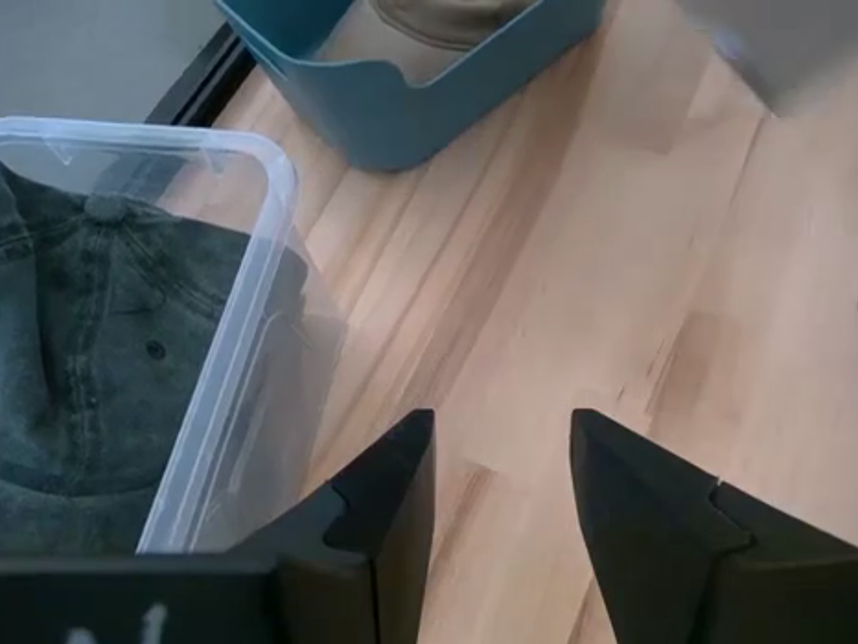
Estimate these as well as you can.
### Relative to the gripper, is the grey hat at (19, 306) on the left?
Yep

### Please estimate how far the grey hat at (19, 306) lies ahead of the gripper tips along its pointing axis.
Approximately 11.5 centimetres.

